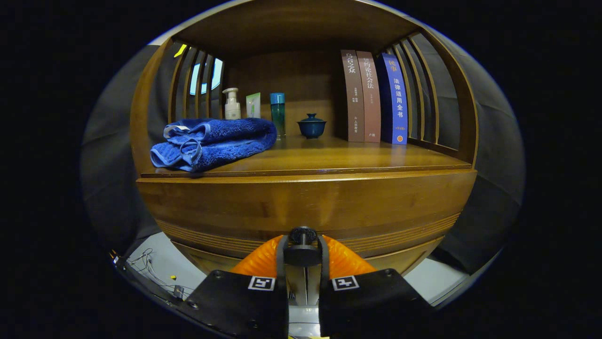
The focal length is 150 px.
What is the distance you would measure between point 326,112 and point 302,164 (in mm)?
356

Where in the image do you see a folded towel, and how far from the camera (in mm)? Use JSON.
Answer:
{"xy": [214, 142], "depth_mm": 166}

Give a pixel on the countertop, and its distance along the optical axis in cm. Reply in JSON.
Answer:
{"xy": [329, 157], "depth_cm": 17.0}

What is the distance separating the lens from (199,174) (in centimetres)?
13.6

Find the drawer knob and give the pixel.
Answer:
(303,234)

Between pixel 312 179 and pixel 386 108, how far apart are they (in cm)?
28.3

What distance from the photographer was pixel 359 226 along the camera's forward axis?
138mm

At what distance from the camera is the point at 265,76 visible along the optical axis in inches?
15.32

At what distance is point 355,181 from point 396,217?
2.81 inches

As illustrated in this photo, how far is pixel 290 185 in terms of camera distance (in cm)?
12.3

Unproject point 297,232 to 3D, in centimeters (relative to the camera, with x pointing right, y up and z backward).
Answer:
(-0.6, -6.1, -13.5)

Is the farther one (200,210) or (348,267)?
(200,210)

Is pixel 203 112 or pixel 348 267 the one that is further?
pixel 203 112

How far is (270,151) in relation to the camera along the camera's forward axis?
0.229m

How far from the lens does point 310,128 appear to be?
0.342 metres

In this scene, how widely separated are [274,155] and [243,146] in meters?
0.045

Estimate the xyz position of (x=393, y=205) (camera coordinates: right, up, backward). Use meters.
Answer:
(0.087, -0.032, -0.128)

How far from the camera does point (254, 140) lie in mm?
224

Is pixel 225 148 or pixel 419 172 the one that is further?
pixel 225 148

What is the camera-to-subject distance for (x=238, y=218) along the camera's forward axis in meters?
0.136
